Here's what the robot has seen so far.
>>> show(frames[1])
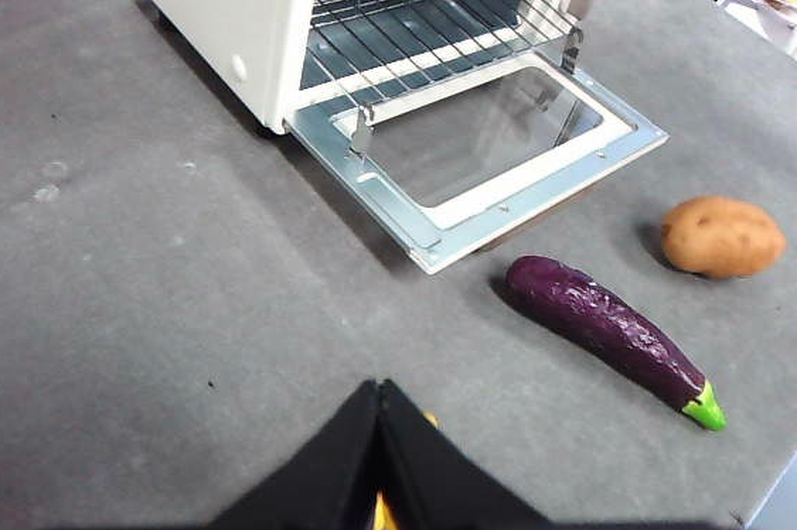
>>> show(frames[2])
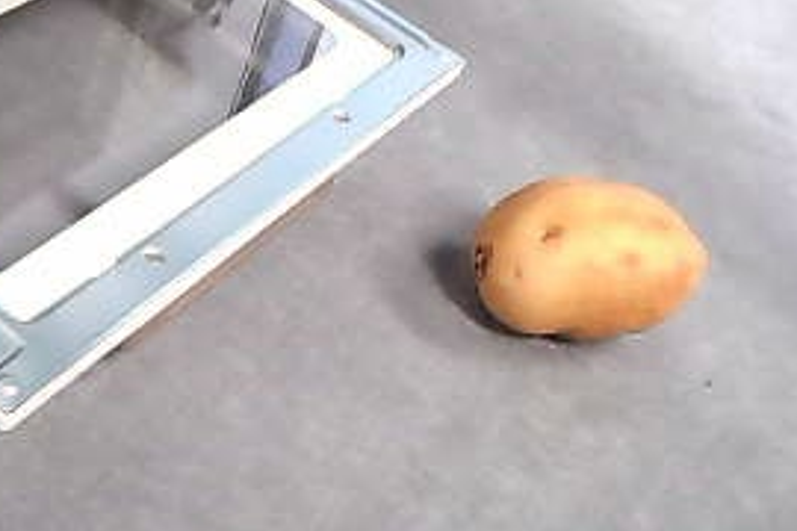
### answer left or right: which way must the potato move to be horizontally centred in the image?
Left

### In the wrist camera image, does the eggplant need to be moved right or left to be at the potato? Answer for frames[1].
Right

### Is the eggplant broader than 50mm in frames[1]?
No

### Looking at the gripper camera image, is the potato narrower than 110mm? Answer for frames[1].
Yes

